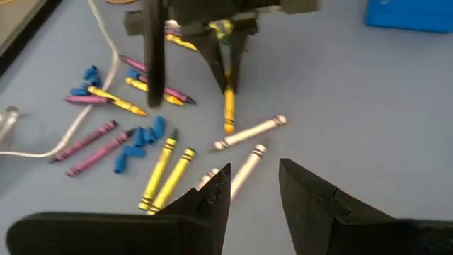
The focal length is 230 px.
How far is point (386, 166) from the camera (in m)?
0.211
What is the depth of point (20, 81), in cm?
35.0
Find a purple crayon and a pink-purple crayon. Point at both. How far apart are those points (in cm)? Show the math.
Purple crayon: pixel (124, 135), depth ≈ 26.7 cm
Pink-purple crayon: pixel (110, 125), depth ≈ 27.7 cm
Gap in the image plane ≈ 2.6 cm
Depth gap = 27.7 - 26.7 = 1.0 cm
Straight-line distance = sqrt(gap in the image plane^2 + depth gap^2) = sqrt(2.6^2 + 1.0^2) = 2.8 cm
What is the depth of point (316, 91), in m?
0.255
